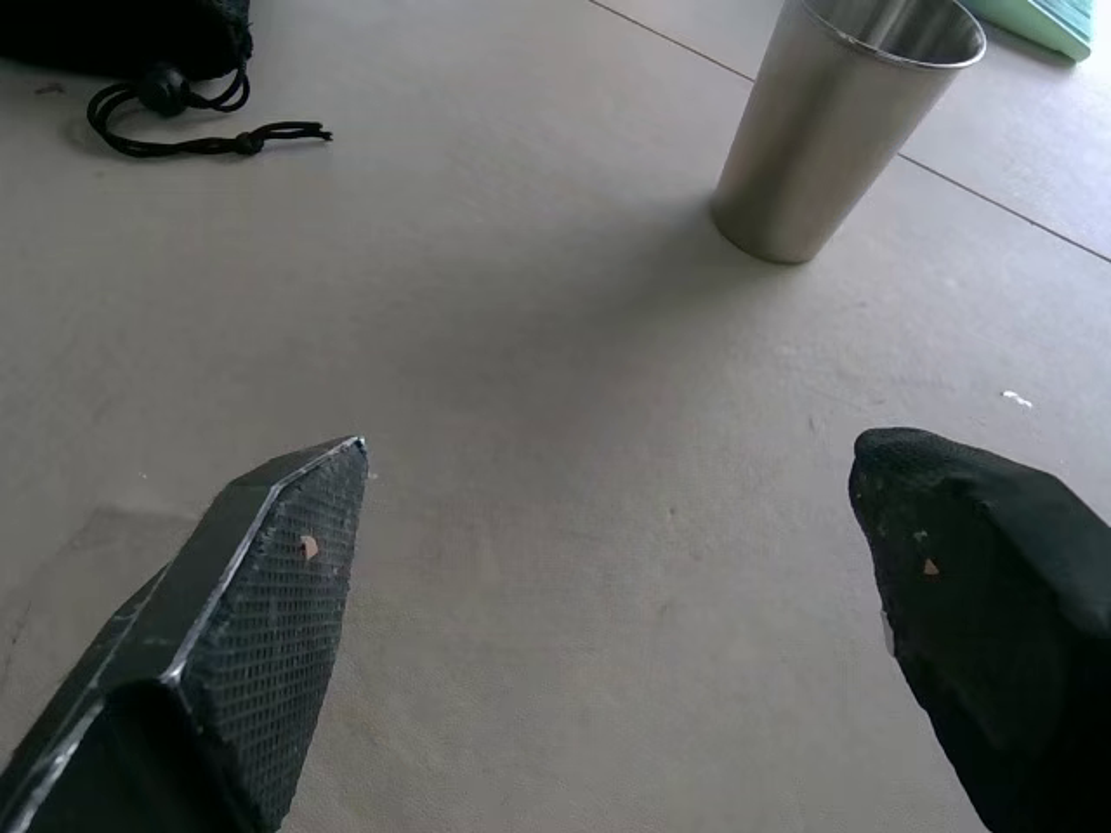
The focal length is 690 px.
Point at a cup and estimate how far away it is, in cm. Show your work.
Location: (839, 120)
Opposite edges: (765, 54), (889, 159)
Apparent size = √((889 - 765)² + (159 - 54)²) = 162 px
True size ≈ 5.8 cm
Distance from the camera = focal length × true size / apparent size = 690 × 5.8 / 162 = 24.7 cm
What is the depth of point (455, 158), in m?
0.269
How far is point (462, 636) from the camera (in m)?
0.167
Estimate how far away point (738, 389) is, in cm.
22.9
